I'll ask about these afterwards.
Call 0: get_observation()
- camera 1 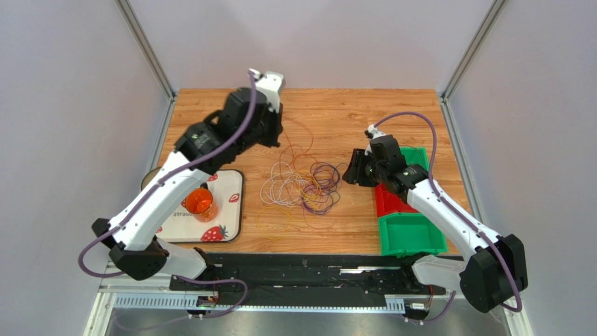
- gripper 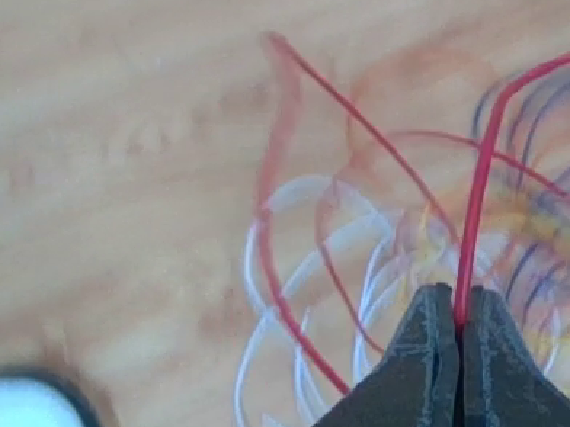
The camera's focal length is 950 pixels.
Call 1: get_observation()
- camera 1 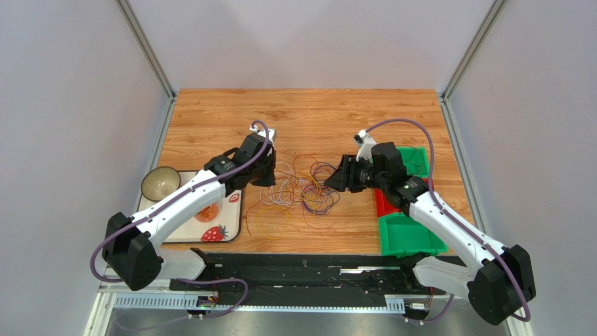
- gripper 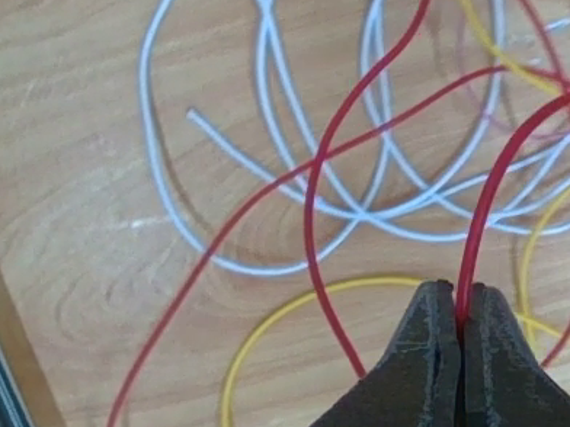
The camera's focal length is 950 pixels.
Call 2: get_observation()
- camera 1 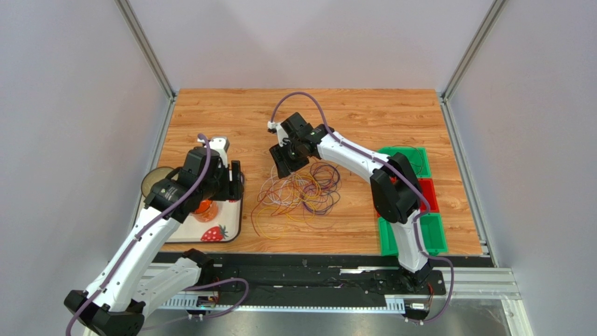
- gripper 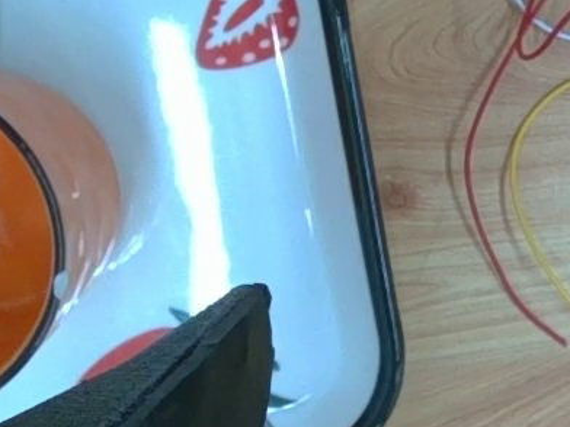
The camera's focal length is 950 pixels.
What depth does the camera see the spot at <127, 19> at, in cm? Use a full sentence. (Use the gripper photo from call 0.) The camera depth at the spot at <127, 19> is 54.2 cm.
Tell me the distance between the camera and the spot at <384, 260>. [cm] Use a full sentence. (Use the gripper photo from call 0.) The distance between the camera and the spot at <384, 260> comes out to 50.5 cm.
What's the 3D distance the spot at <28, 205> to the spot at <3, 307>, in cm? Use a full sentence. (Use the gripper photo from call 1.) As the crow flies, the spot at <28, 205> to the spot at <3, 307> is 3.2 cm.
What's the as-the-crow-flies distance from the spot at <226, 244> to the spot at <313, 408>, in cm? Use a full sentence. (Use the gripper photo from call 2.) The actual distance between the spot at <226, 244> and the spot at <313, 408> is close to 6.6 cm.
